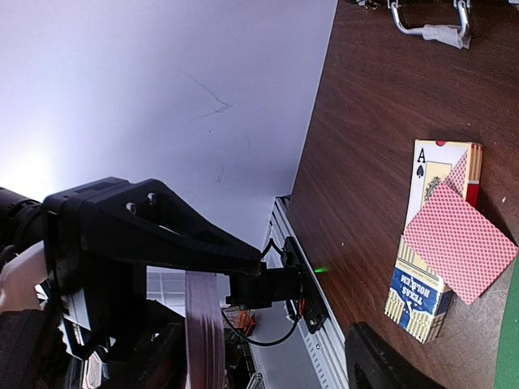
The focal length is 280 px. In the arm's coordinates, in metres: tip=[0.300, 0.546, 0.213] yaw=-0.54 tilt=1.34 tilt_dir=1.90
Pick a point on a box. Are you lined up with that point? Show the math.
Box: pixel (418, 299)
Where the gripper would land if lowered straight down: (268, 339)
Gap right in the picture ≈ -0.086 m, ignoring height (the point only appears right of the landing spot because of the viewpoint)
Gap up in the picture ≈ -0.013 m, ignoring height (the point only appears above the landing spot because of the viewpoint)
Picture right, in the arm's axes = (cos(yaw), sin(yaw)) = (cos(-0.54), sin(-0.54)) = (0.858, -0.514)
Picture up, in the arm's axes = (-sin(yaw), cos(yaw)) = (0.514, 0.858)
Move = gap right * picture right + gap up * picture up = -0.086 * (0.858, -0.514) + (-0.013) * (0.514, 0.858) = (-0.080, 0.033) m
Goal = tip + move = (0.300, 0.546) + (-0.080, 0.033) = (0.220, 0.579) m
Distance to move = sqrt((-0.080)^2 + 0.033^2) = 0.087 m
Lined up (within 0.02 m)? 0.087 >= 0.02, so no
